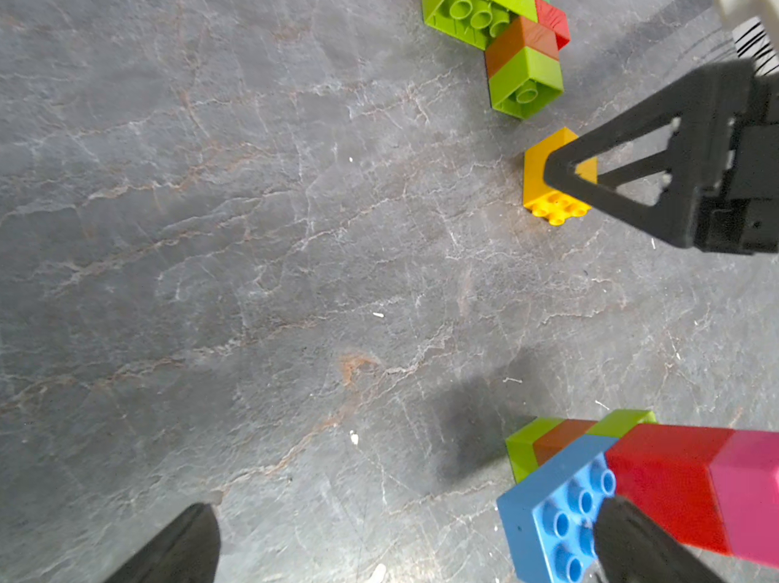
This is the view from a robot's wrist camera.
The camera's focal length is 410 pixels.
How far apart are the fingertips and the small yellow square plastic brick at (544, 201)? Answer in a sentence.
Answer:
Measured from the fingertips, the small yellow square plastic brick at (544, 201) is 21.2 cm away.
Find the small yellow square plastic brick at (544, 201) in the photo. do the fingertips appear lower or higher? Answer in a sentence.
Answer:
In the photo, the fingertips appear lower than the small yellow square plastic brick at (544, 201).
